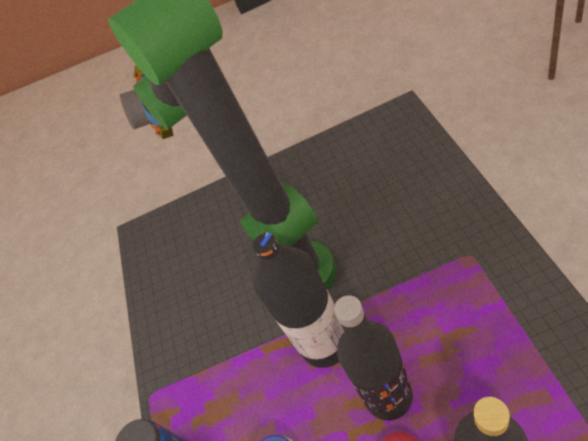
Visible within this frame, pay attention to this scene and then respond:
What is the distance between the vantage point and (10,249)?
2567mm

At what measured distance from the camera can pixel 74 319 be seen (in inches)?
86.38

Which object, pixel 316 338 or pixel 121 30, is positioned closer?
pixel 121 30

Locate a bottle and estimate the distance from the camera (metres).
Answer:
(297, 300), 0.686 metres

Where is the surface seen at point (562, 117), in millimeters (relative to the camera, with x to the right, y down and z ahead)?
(1059, -407, 2077)

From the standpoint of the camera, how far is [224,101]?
0.649 meters

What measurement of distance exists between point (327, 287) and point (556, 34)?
5.486 feet

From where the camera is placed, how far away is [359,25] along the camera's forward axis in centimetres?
281.0

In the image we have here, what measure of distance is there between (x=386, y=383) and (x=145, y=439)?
347 millimetres

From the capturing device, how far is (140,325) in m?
1.022

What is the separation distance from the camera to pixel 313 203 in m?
1.076

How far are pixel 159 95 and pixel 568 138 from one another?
5.768 ft

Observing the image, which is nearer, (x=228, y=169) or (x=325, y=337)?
(x=228, y=169)

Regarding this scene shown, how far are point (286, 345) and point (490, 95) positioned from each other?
1758 mm

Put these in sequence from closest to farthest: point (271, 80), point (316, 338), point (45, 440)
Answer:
point (316, 338)
point (45, 440)
point (271, 80)

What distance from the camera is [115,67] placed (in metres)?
3.279

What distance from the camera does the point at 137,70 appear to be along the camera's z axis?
100.8 centimetres

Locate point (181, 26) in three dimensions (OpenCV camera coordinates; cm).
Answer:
(-12.1, -20.7, 56.3)
